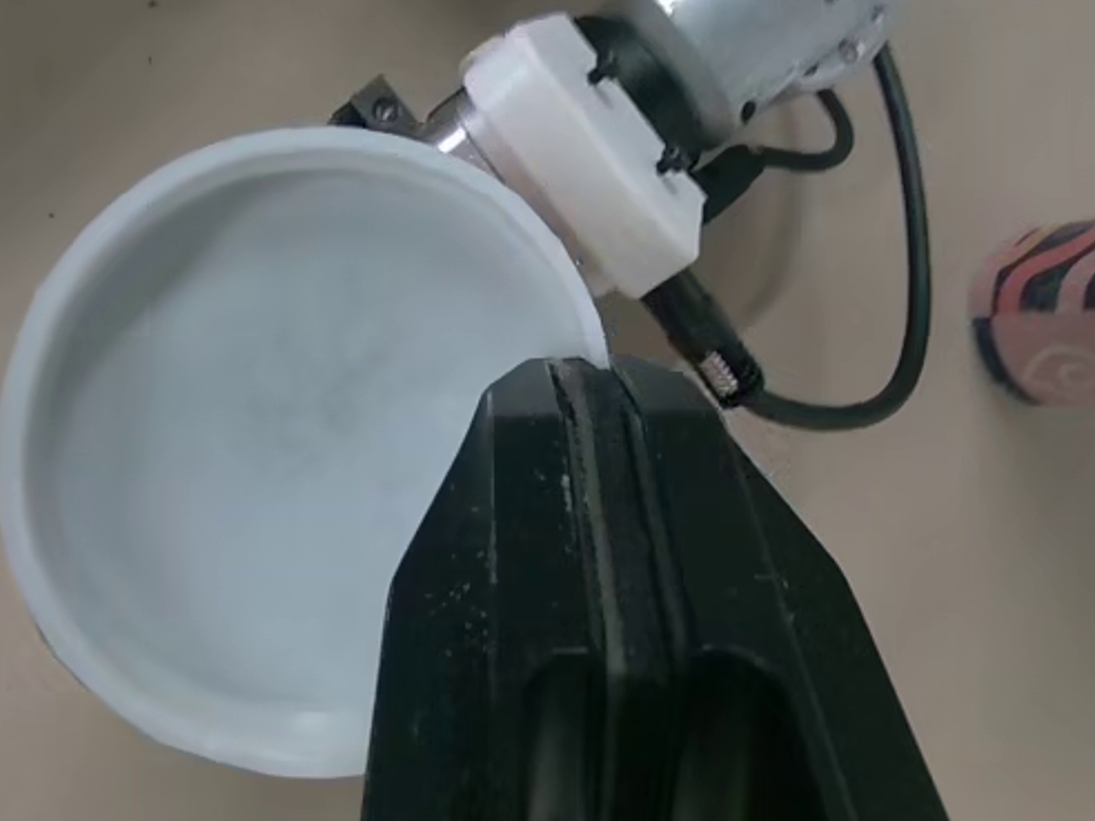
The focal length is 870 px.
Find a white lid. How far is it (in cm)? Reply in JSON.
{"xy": [254, 361], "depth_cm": 10.2}
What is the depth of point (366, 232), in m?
0.10
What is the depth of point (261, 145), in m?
0.09
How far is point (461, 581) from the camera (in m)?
0.06
